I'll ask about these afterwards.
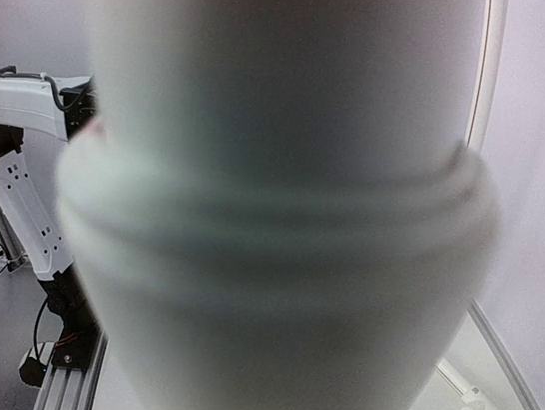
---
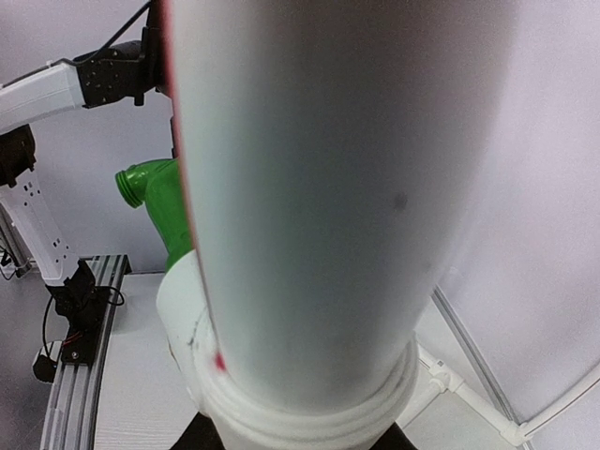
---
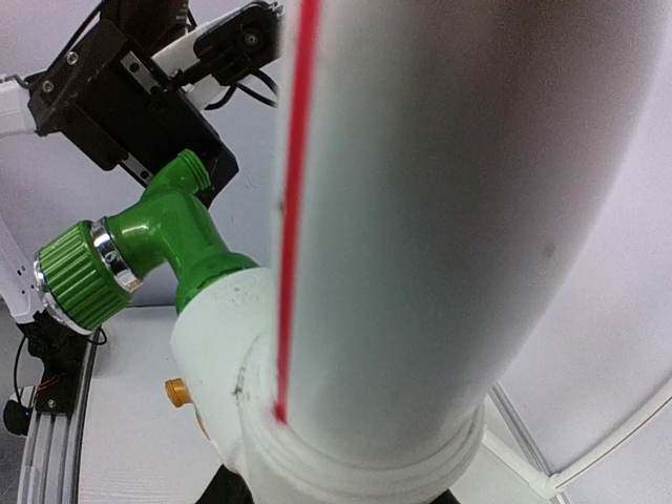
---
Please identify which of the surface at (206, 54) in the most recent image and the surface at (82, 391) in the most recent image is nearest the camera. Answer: the surface at (206, 54) in the most recent image
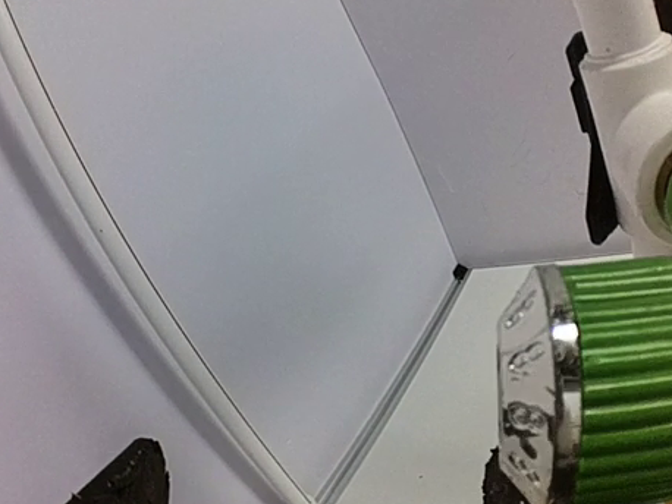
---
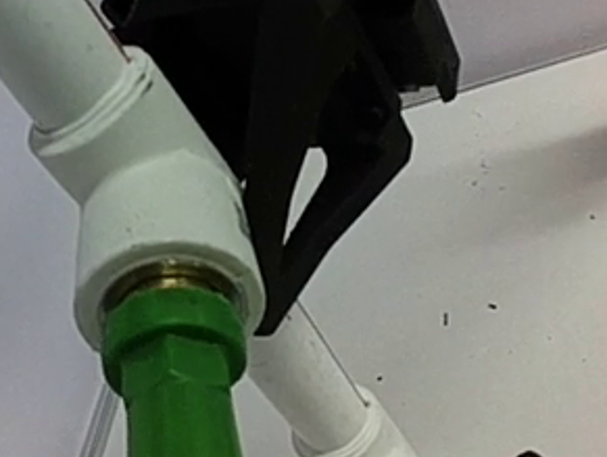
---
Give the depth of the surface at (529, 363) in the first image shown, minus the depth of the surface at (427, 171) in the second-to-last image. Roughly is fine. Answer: -464 mm
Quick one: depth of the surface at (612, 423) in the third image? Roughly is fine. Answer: about 383 mm
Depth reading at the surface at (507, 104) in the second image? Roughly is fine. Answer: about 478 mm
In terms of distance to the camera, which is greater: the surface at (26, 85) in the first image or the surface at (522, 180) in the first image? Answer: the surface at (522, 180) in the first image
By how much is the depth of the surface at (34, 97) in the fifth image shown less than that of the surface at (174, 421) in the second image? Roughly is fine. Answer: 299 mm
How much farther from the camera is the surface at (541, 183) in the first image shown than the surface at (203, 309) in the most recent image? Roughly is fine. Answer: 345 mm
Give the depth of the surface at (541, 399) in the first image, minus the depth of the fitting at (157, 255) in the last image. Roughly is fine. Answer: 276 mm
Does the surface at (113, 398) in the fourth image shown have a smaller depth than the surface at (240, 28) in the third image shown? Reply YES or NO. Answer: NO
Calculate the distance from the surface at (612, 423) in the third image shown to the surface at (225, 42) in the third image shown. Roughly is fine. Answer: about 641 mm
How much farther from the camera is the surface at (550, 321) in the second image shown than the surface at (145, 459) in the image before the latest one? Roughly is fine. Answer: 316 mm
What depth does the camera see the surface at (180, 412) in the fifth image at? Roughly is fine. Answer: about 115 mm
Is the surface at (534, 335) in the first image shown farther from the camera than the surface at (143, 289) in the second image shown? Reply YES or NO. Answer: NO
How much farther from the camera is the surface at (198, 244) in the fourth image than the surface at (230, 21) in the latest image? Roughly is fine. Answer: 381 mm
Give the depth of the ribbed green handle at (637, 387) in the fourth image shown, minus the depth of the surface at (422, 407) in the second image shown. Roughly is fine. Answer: -417 mm
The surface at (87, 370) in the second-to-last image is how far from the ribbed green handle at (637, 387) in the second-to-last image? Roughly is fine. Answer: about 491 mm
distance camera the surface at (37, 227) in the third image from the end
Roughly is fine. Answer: about 548 mm
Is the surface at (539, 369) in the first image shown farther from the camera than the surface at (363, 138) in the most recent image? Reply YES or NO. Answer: YES
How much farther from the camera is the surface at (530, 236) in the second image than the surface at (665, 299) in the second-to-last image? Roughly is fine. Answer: 394 mm
